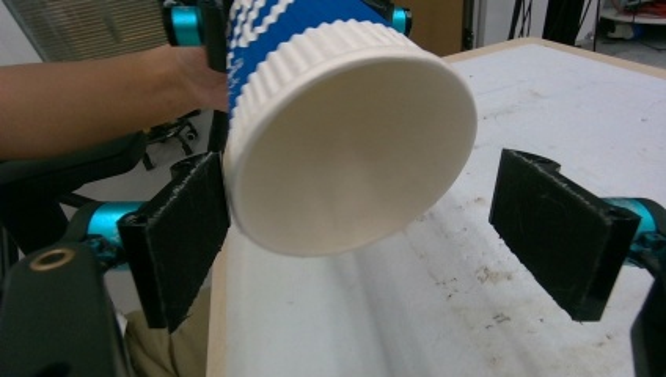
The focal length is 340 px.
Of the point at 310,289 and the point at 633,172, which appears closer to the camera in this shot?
the point at 310,289

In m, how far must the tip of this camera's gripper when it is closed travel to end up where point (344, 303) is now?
0.131

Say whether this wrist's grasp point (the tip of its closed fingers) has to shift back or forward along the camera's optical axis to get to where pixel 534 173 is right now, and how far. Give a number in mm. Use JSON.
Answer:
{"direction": "back", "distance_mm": 25}

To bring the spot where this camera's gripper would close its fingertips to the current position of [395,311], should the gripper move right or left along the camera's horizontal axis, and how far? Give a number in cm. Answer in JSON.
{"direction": "right", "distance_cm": 3.0}

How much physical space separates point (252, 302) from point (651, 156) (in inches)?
13.67

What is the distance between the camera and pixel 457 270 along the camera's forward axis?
229 millimetres

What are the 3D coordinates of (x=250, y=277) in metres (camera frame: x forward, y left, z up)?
(0.258, 0.062, -0.068)

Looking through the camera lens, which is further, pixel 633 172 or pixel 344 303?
pixel 633 172

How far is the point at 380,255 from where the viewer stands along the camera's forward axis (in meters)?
0.251

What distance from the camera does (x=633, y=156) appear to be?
11.49 inches

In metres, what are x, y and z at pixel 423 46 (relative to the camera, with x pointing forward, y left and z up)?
(1.839, -0.488, 0.765)

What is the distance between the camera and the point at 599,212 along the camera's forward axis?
6.6cm

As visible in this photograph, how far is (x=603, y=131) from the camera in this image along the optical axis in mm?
329

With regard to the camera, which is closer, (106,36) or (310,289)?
(310,289)

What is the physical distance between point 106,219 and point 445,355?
0.178 m

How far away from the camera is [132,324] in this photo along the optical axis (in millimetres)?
341

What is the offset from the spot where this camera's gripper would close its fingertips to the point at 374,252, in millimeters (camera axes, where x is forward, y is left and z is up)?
(143, -22, -41)

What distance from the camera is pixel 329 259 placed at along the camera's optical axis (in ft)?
0.842

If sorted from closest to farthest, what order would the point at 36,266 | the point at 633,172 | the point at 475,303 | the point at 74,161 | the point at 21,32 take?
the point at 36,266
the point at 475,303
the point at 633,172
the point at 74,161
the point at 21,32

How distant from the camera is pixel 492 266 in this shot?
22.7cm

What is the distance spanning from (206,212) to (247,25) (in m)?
0.063

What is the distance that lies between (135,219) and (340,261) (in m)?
0.198

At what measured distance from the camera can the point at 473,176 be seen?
30.7cm

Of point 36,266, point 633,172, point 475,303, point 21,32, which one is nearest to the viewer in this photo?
point 36,266

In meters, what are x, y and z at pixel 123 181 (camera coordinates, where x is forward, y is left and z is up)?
(1.853, 1.144, 0.035)

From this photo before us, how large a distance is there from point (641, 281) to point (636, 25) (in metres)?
2.914

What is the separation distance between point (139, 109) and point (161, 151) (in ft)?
6.539
